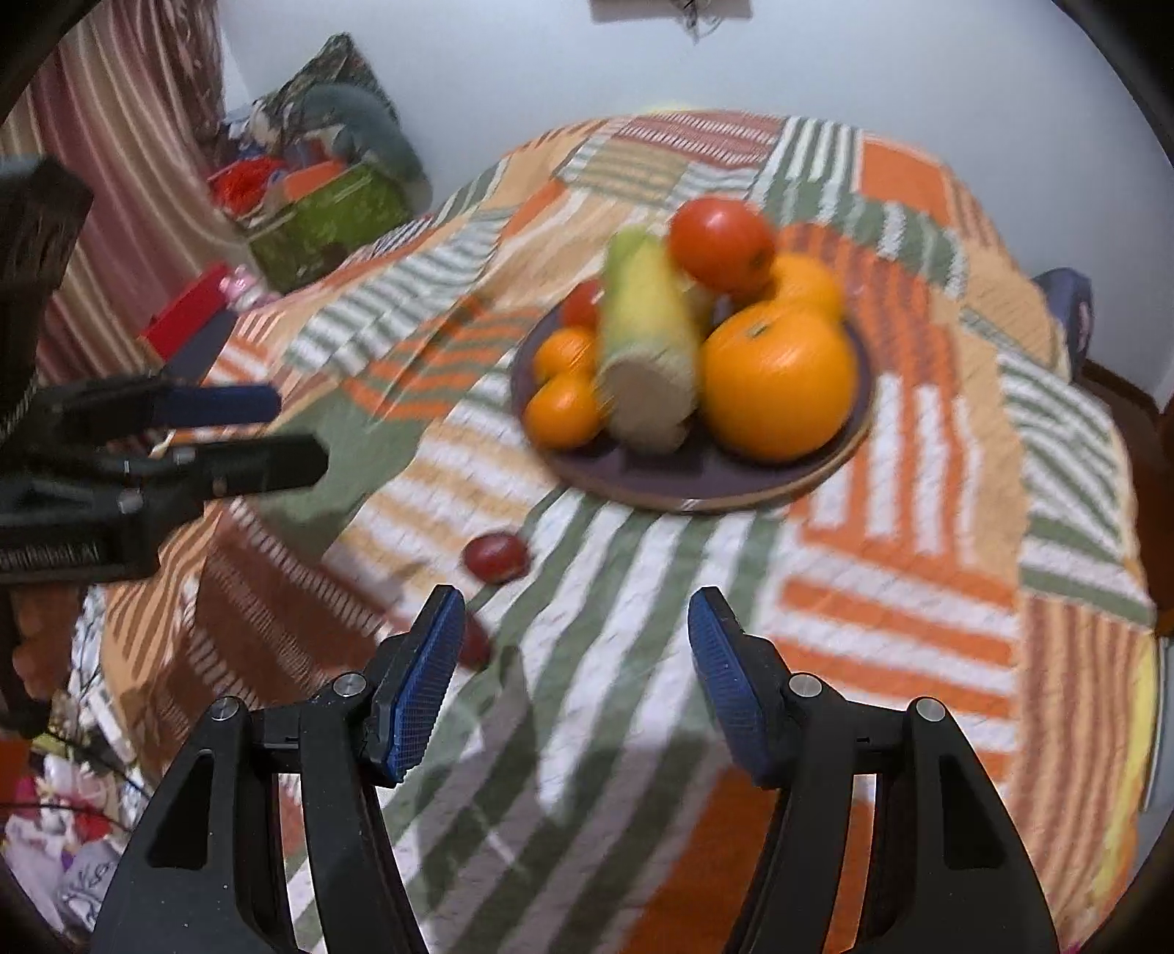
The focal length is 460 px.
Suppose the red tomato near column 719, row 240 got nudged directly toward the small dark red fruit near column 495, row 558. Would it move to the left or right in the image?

Left

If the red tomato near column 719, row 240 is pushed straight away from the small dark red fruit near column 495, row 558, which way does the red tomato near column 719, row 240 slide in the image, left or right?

Right

